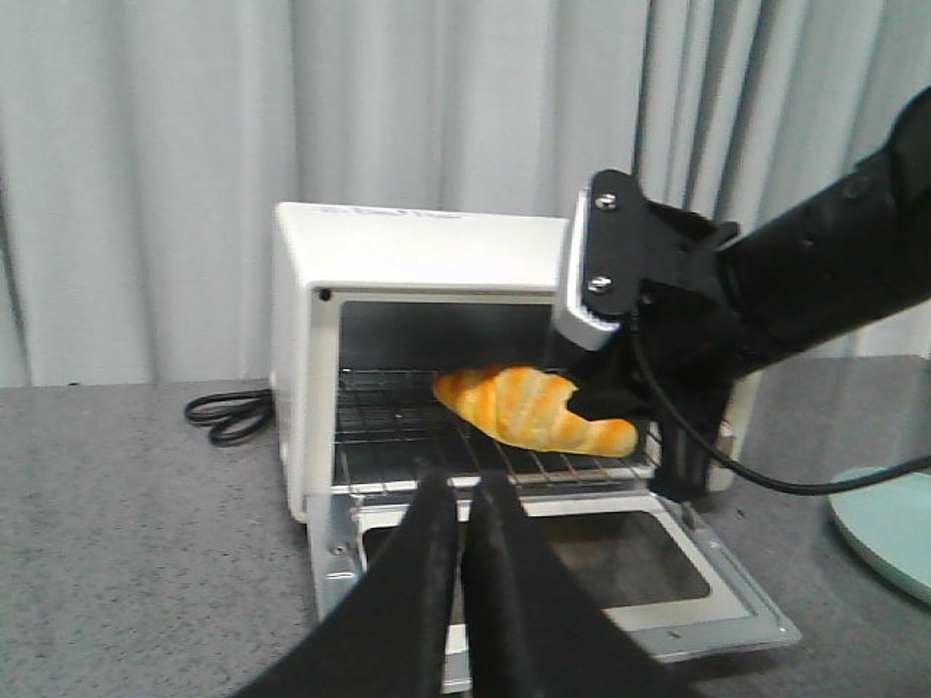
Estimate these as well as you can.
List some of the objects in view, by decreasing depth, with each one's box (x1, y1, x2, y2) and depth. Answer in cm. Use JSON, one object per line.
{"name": "black power cord", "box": [183, 388, 275, 446], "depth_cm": 64.4}
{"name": "light green plate", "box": [829, 468, 931, 603], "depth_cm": 60.0}
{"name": "white toaster oven", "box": [271, 204, 800, 660], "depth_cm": 46.5}

